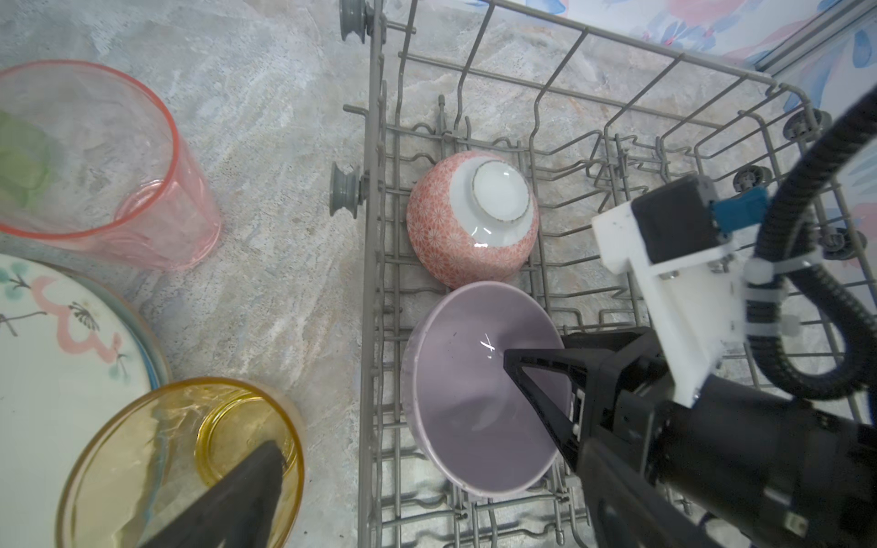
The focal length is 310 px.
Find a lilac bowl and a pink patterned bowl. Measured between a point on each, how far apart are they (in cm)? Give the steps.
Lilac bowl: at (479, 432), depth ≈ 21.4 cm
Pink patterned bowl: at (473, 212), depth ≈ 21.9 cm
Difference in the image plane ≈ 14.5 cm
Depth difference = 21.9 − 21.4 = 0.5 cm
Distance = √(difference in the image plane² + depth difference²) = √(14.5² + 0.5²) = 14.5 cm
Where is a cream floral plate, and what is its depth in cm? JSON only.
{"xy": [74, 371], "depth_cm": 16.7}
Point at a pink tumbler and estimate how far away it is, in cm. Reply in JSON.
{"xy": [105, 191], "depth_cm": 21.4}
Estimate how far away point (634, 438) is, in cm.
13.1
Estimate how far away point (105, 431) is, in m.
0.120
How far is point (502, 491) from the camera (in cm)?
17.7
